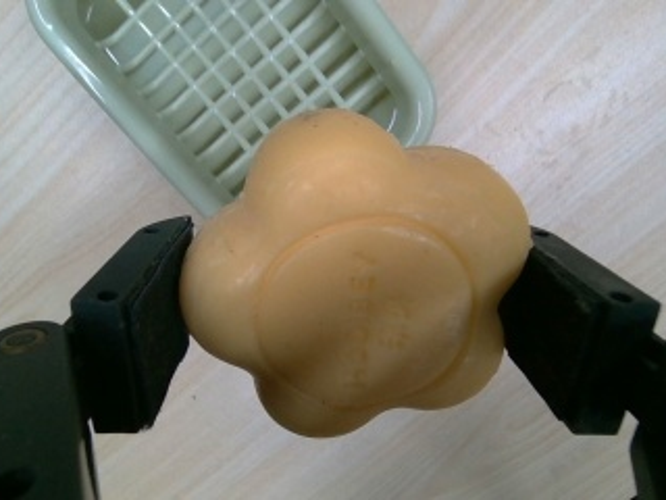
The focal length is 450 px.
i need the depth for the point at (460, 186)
7.9 centimetres
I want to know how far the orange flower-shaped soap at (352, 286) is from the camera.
7.5 centimetres
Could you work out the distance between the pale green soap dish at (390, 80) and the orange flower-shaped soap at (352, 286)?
10.8 centimetres
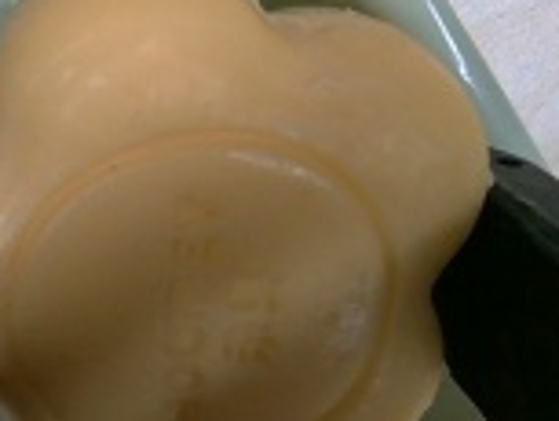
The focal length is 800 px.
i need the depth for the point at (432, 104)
8.4 centimetres
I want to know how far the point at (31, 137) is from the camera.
7.1 centimetres
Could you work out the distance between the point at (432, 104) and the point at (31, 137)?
4.0 centimetres
